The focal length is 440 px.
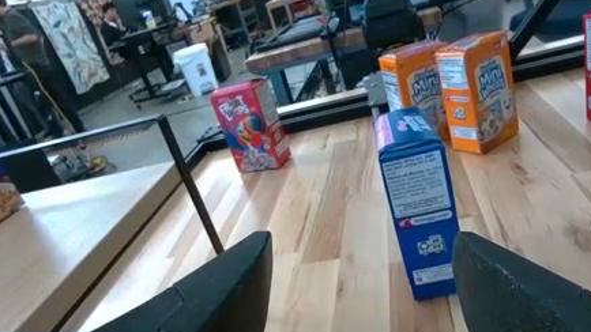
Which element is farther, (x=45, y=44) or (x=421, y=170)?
(x=45, y=44)

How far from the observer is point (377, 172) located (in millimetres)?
533

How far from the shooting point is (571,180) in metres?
0.394

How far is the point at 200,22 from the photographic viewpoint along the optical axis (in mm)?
4584

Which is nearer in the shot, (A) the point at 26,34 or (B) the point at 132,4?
(A) the point at 26,34

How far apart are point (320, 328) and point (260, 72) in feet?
5.213

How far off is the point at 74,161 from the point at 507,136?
180.18 inches

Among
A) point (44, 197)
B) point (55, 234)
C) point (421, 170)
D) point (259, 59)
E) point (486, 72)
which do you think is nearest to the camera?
point (55, 234)

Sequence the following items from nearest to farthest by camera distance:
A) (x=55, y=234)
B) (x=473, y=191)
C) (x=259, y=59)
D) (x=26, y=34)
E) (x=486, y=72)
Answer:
(x=55, y=234)
(x=473, y=191)
(x=486, y=72)
(x=259, y=59)
(x=26, y=34)

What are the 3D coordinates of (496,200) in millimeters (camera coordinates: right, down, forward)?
(190, 33, 403)

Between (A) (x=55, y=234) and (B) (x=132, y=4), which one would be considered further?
(B) (x=132, y=4)

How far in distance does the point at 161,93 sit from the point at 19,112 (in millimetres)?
1428

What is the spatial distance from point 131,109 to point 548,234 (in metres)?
4.677

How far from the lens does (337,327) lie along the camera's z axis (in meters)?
0.323

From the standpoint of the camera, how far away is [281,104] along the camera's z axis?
1984 millimetres

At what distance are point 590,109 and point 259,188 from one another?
0.414 metres

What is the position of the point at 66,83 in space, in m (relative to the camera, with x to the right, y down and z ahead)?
(-2.024, -0.728, 4.068)

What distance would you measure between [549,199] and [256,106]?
37.8cm

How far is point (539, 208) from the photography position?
37.1 centimetres

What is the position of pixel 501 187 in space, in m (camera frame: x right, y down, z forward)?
(0.204, 0.021, 0.421)

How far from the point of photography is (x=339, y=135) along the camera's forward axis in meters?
0.687

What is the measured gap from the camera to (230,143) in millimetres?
651

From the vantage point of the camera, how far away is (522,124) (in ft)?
1.746
